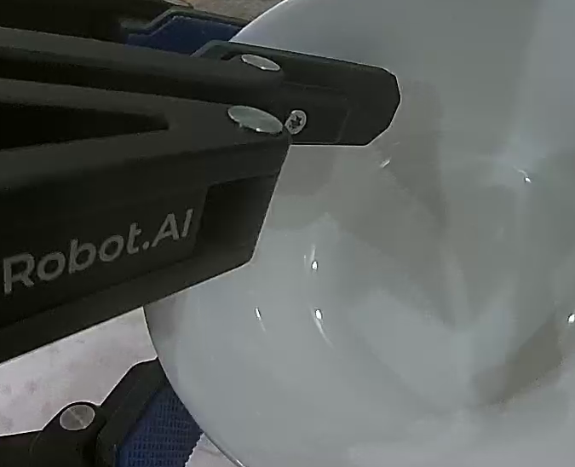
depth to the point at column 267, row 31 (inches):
4.4
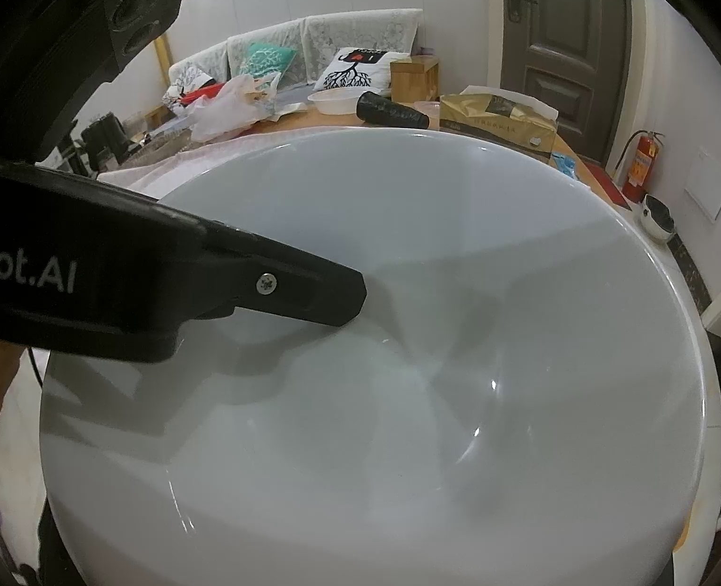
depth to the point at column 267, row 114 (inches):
17.4
